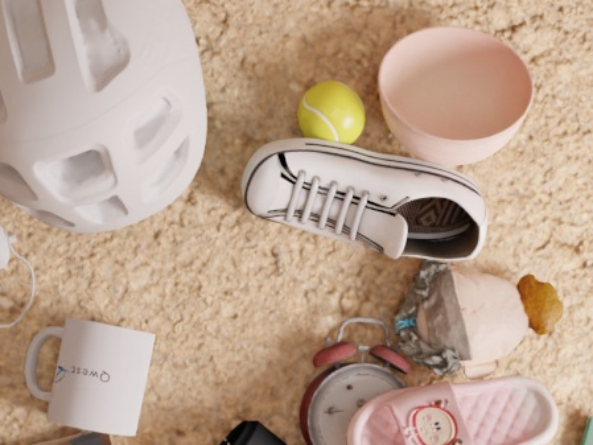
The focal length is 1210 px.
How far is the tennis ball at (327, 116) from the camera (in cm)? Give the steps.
Edge pixels: (297, 112), (365, 112)
Physical span across the line of sight ≈ 6.6 cm
Span in the image = 365 - 297 = 68 px
Depth = focal length × physical span / span in the image = 1210 × 6.6 / 68 = 117.4 cm
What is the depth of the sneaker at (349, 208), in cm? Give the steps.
Edge pixels: (243, 172), (487, 226)
Physical span across the line of sight ≈ 23.8 cm
Span in the image = √((487 - 243)² + (226 - 172)²) = 250 px
Depth = focal length × physical span / span in the image = 1210 × 23.8 / 250 = 115.2 cm
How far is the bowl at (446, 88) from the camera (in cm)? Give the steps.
Edge pixels: (378, 92), (533, 92)
Physical span across the line of sight ≈ 15.2 cm
Span in the image = 533 - 378 = 155 px
Depth = focal length × physical span / span in the image = 1210 × 15.2 / 155 = 118.7 cm
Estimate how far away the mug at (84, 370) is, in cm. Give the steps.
Edge pixels: (24, 364), (146, 387)
Physical span across the line of sight ≈ 11.6 cm
Span in the image = √((146 - 24)² + (387 - 364)²) = 124 px
Depth = focal length × physical span / span in the image = 1210 × 11.6 / 124 = 113.2 cm
